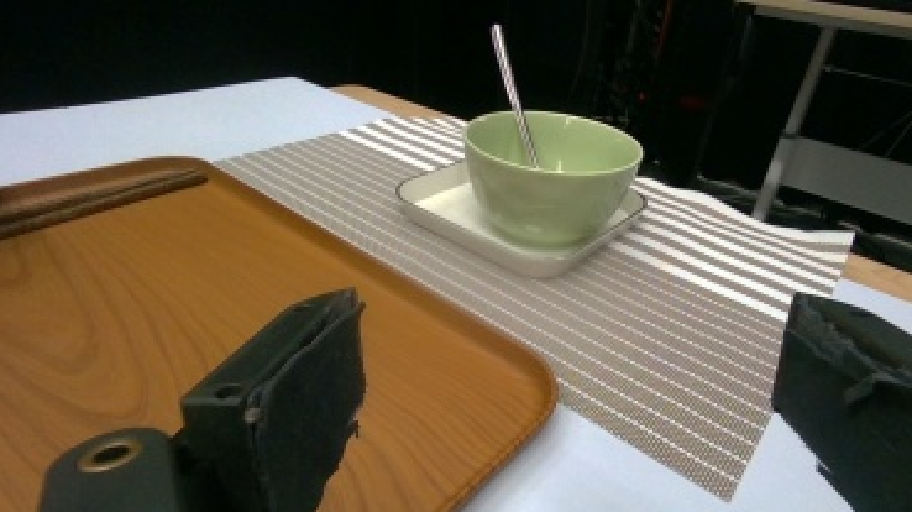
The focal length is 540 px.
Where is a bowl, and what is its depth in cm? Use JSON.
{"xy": [547, 204], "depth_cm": 32.7}
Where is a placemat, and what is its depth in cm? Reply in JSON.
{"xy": [653, 327], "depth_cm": 30.8}
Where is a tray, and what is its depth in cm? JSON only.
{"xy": [139, 288], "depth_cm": 29.1}
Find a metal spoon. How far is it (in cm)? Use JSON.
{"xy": [525, 129], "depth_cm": 39.7}
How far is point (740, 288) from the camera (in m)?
0.352
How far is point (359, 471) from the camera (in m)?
0.210
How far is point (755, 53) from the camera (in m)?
1.738
